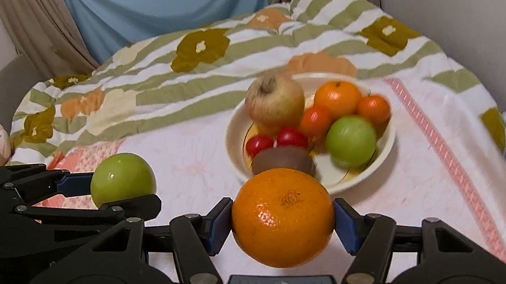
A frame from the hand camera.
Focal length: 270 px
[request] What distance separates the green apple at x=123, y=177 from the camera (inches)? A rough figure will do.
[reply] 6 inches
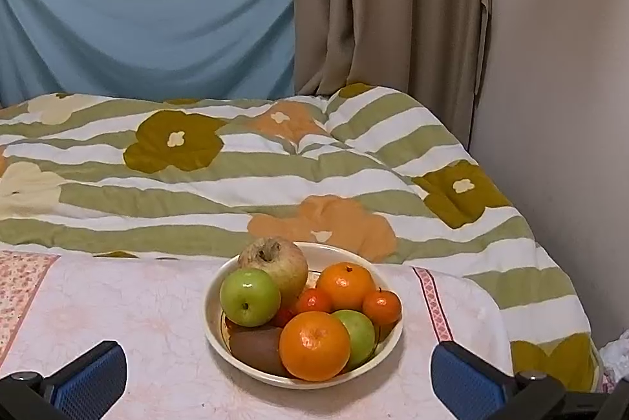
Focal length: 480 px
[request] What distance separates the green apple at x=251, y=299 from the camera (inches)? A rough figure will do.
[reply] 16 inches
